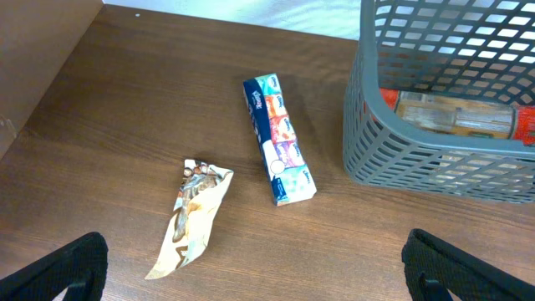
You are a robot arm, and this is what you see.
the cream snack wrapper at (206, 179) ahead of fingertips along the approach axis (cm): 34
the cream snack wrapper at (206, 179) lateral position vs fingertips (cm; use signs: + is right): -11
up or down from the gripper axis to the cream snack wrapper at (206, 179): down
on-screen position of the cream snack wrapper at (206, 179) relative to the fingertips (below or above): above
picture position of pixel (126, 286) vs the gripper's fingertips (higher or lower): lower
